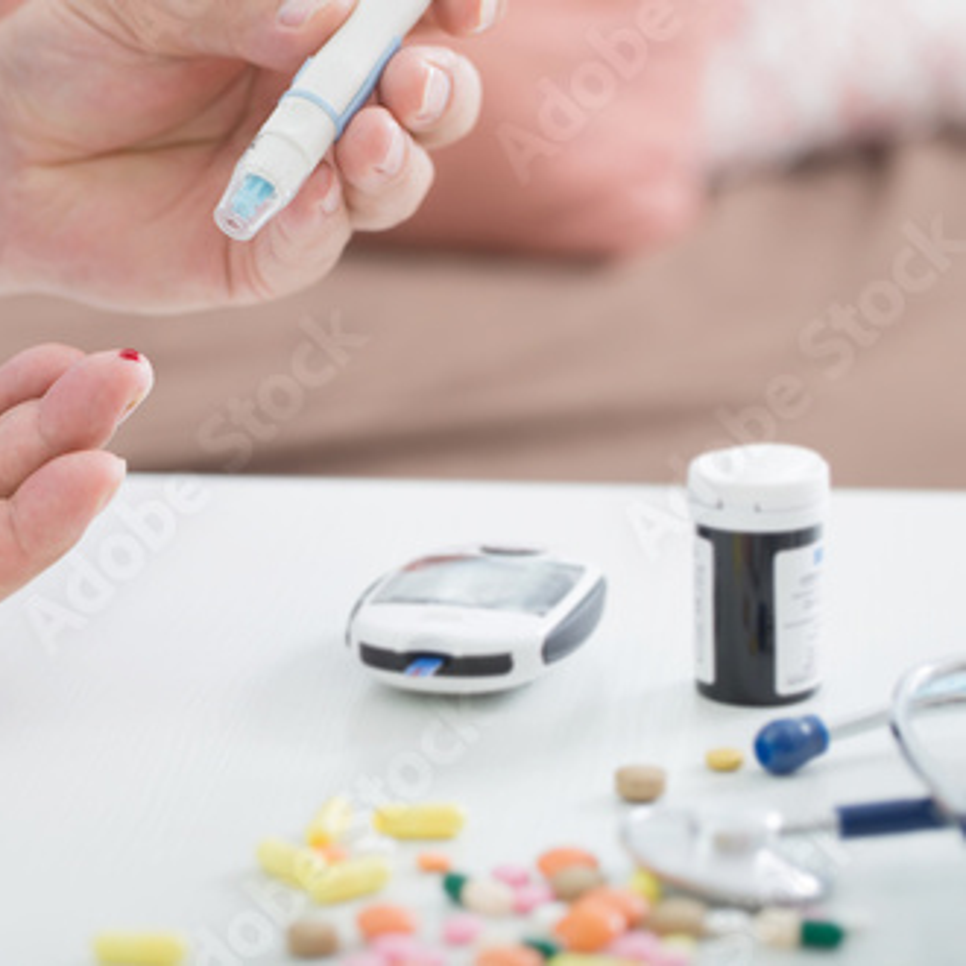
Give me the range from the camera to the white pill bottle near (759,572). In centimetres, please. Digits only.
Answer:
56.2
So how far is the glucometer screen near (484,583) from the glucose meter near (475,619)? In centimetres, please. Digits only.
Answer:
2.0
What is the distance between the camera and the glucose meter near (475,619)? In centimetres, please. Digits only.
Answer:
58.0
